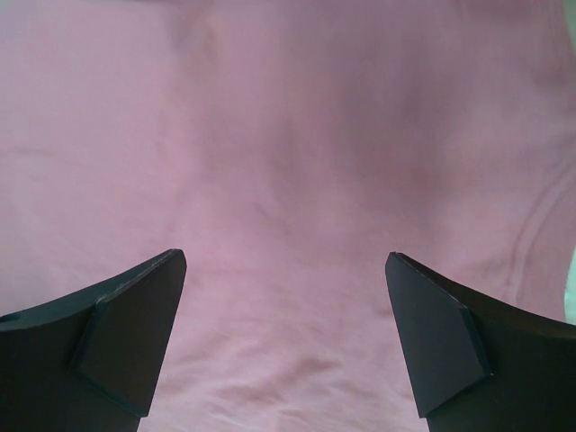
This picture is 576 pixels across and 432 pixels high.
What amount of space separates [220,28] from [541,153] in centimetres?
20.1

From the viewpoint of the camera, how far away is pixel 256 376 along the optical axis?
1.008ft

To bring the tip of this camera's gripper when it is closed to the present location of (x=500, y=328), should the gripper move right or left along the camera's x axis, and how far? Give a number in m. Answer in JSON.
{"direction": "right", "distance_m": 0.045}

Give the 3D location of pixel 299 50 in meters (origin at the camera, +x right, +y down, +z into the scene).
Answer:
(0.006, -0.099, 0.211)

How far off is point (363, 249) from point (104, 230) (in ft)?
0.80

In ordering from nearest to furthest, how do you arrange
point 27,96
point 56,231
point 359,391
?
1. point 359,391
2. point 27,96
3. point 56,231

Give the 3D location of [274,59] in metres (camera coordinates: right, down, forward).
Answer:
(-0.009, -0.097, 0.219)

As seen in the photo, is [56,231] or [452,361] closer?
[452,361]

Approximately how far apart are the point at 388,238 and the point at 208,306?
169mm

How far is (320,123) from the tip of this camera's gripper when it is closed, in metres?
0.10

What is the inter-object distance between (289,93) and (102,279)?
0.897ft

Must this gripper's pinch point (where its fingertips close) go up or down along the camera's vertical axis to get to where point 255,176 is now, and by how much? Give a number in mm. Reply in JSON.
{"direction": "up", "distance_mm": 45}

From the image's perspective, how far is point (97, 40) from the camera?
0.27 metres

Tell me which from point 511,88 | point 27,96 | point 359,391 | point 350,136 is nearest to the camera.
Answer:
point 511,88

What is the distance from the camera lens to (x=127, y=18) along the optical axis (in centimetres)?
25.3

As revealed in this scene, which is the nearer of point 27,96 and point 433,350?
point 433,350

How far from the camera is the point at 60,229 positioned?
361mm

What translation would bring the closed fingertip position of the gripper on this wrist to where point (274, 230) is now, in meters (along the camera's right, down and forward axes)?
(-0.008, -0.007, 0.106)

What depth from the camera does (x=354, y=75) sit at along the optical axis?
7.97 inches

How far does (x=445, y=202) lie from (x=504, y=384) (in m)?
0.15

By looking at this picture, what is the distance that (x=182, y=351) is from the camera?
0.34m

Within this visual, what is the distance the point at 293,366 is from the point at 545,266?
0.19 metres

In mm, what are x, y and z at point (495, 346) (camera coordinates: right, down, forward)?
(42, 27, 71)

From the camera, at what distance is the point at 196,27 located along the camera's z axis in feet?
0.77

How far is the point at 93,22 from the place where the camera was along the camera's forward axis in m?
0.27

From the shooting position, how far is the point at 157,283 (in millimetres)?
118

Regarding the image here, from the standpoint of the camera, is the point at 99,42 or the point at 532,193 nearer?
the point at 532,193
